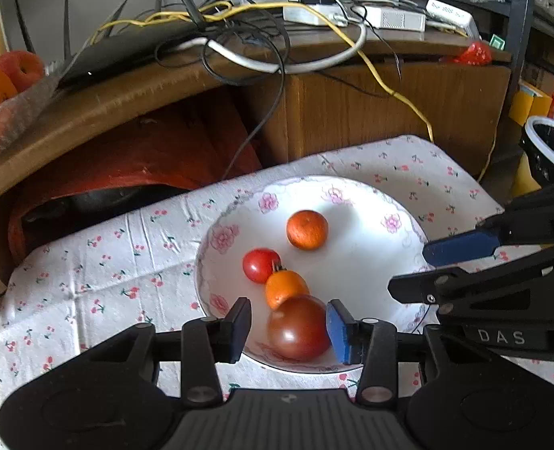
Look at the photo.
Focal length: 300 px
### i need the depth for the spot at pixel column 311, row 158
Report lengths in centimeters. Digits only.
33.5

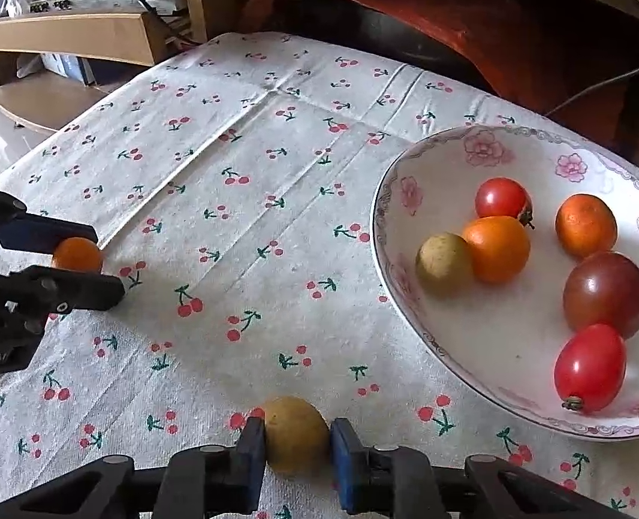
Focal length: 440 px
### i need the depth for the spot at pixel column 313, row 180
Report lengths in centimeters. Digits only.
25.4

